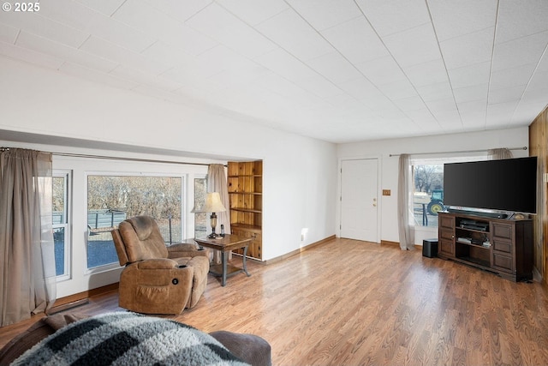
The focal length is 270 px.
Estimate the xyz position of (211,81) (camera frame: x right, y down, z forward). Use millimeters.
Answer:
(-623, -1022, 2717)

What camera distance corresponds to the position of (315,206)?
622 centimetres

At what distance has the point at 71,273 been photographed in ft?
10.7

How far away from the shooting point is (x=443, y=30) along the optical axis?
183 centimetres

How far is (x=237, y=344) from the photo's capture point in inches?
42.0

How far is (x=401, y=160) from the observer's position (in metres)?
5.95

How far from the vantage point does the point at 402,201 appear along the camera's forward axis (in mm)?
5871

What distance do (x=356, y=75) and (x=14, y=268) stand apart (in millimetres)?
3834

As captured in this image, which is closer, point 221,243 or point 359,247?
point 221,243

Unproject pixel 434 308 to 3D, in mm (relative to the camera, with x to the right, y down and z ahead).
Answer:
(1858, 1447, 3133)

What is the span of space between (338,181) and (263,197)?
114 inches

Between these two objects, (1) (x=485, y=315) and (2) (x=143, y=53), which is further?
(1) (x=485, y=315)

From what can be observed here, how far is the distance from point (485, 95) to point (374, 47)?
6.58 feet

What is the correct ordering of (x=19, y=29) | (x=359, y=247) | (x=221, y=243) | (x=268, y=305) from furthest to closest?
(x=359, y=247) → (x=221, y=243) → (x=268, y=305) → (x=19, y=29)

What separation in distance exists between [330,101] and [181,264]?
2.69 m

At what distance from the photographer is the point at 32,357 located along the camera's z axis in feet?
1.77

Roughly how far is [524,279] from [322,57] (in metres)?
4.48

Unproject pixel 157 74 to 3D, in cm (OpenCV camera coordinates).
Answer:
(-111, -104, 258)

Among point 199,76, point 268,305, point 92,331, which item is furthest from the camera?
point 268,305

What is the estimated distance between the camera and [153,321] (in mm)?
614

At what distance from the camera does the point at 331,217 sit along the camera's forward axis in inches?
270

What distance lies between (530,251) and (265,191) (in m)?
4.18
